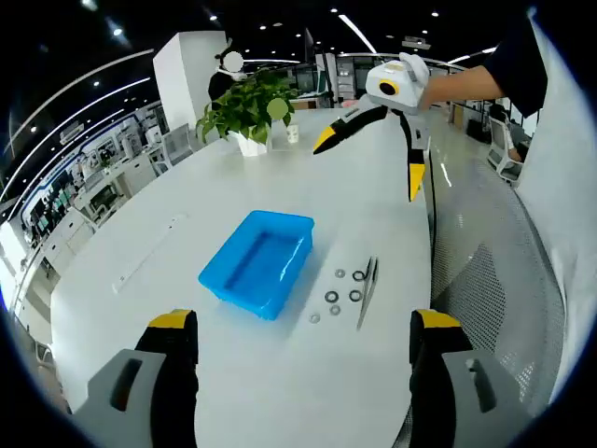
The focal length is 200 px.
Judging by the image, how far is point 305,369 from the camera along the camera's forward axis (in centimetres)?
18.7

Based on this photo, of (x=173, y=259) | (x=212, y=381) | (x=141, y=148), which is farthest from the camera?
(x=141, y=148)

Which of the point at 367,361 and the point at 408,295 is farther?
the point at 408,295

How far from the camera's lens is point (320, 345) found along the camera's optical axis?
0.686 ft

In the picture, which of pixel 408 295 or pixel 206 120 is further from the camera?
pixel 206 120

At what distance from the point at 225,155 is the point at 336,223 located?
0.705m

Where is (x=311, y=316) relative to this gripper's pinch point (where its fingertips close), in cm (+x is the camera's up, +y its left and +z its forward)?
(-6.3, -0.8, 12.6)

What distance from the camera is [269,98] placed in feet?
1.884

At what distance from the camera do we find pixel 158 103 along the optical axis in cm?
377.5

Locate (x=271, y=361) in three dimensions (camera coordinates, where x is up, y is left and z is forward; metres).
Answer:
(-0.168, 0.037, 0.198)

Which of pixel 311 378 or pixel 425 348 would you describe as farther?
pixel 311 378

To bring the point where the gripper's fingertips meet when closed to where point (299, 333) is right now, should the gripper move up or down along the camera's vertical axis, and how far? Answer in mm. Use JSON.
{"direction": "down", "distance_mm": 81}

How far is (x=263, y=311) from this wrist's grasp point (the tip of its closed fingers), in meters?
0.116

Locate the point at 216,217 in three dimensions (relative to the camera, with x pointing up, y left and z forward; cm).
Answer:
(2.0, 20.9, 45.0)

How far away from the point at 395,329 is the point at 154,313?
0.391 metres

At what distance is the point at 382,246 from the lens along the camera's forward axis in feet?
1.031

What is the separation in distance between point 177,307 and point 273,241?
0.707 feet

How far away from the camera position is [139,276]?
1.059 ft

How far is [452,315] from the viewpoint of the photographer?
0.192m

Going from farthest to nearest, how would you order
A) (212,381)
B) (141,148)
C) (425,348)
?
(141,148), (212,381), (425,348)

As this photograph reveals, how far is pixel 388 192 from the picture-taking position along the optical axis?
431 millimetres

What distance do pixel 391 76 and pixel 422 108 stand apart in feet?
0.225

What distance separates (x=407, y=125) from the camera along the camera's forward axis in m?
0.217

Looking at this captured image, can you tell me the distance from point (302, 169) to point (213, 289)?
44.6 centimetres

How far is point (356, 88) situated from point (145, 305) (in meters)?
6.531

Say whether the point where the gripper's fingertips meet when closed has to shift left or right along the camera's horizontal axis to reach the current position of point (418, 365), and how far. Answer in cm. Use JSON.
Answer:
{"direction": "right", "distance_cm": 4.6}

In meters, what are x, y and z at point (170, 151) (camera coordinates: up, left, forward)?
(0.932, 1.679, 1.969)
